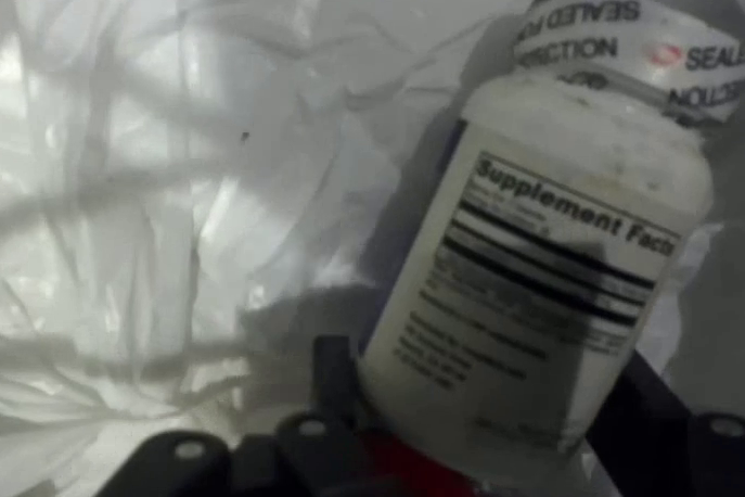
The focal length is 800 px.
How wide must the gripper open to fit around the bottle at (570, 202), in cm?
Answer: about 4.1 centimeters
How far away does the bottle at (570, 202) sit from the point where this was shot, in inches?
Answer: about 5.0 inches
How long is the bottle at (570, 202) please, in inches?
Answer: about 3.4 inches
